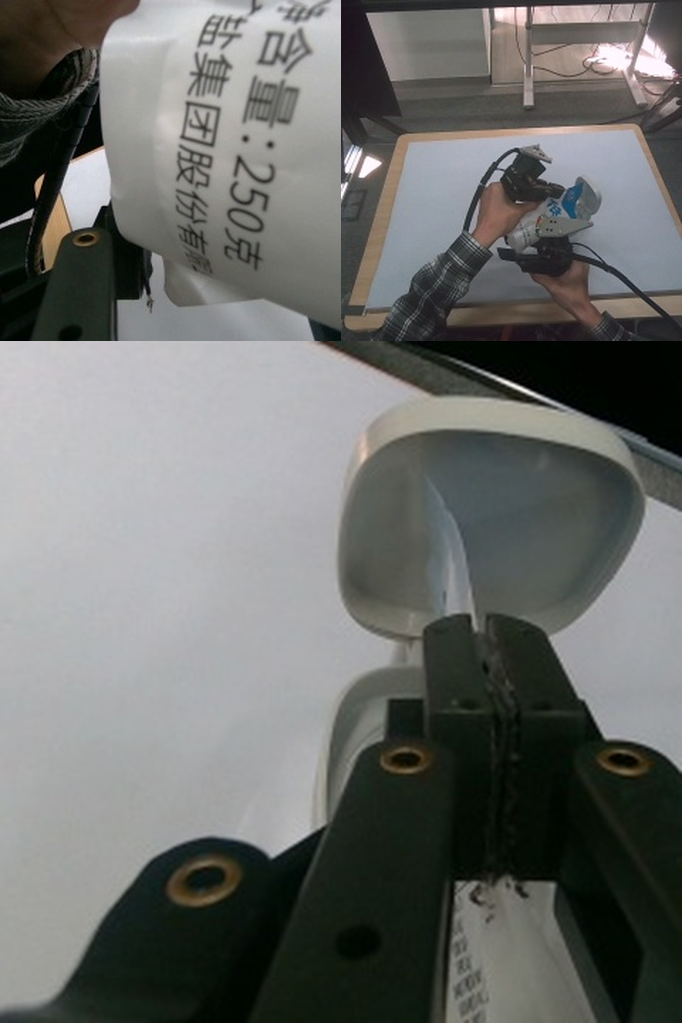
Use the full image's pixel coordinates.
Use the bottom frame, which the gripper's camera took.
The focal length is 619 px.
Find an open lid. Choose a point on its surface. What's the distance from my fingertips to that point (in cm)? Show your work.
Where the fingertips would meet: pixel (492, 693), depth: about 11.2 cm
Open lid: pixel (490, 513), depth: about 15.6 cm
Ahead = object depth - fingertip depth = 15.6 - 11.2 = 4.4 cm
Right of the fingertips: about 0.3 cm
Down from the fingertips: about -4.5 cm
Distance = sqrt(ahead^2 + right^2 + down^2) = sqrt(4.4^2 + 0.3^2 + (-4.5)^2) = 6.3 cm
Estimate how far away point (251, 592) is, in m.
0.311
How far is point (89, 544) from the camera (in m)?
0.306
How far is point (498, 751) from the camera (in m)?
0.092
